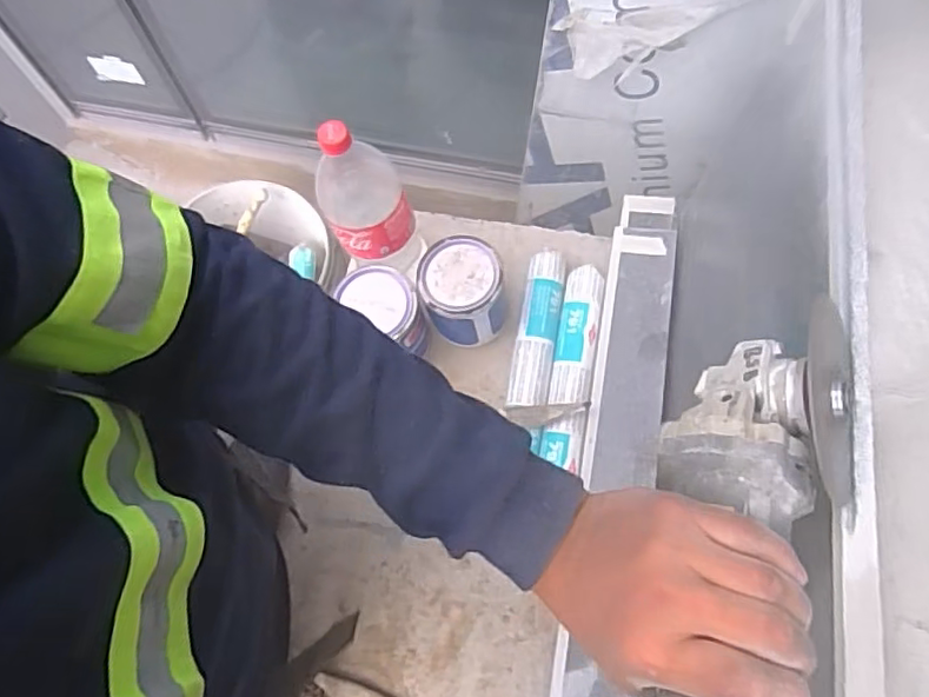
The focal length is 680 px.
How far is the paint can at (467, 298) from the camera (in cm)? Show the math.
Opposite edges: (462, 235), (463, 346)
True size ≈ 13.6 cm
Size in the image = √((463 - 462)² + (346 - 235)²) = 111 px
Depth = focal length × true size / size in the image = 680 × 13.6 / 111 = 83.3 cm
